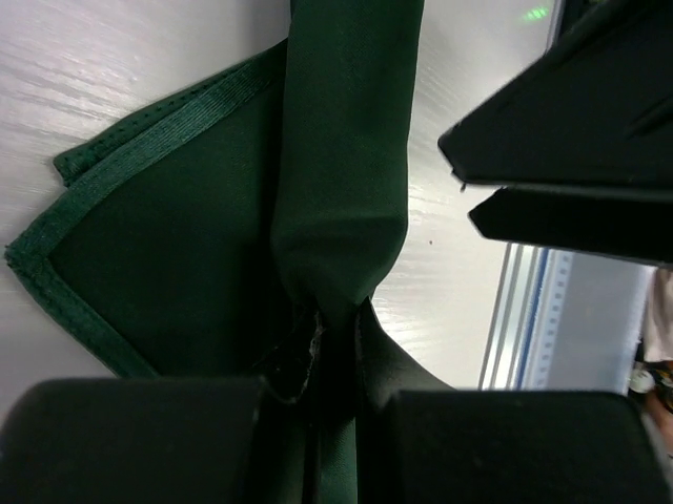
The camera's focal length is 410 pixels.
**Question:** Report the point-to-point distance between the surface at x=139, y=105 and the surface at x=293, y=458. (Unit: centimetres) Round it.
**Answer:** 9

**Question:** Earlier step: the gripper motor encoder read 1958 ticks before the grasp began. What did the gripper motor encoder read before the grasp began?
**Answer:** The gripper motor encoder read 1958 ticks.

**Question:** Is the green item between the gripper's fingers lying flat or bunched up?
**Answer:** Bunched up

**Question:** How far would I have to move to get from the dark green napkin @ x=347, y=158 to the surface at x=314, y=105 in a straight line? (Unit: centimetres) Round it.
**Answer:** 2

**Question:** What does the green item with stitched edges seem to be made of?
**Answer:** Woven fabric

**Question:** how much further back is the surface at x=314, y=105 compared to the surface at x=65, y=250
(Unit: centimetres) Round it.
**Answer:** 3

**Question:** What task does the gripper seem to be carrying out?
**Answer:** Handling or folding a cloth

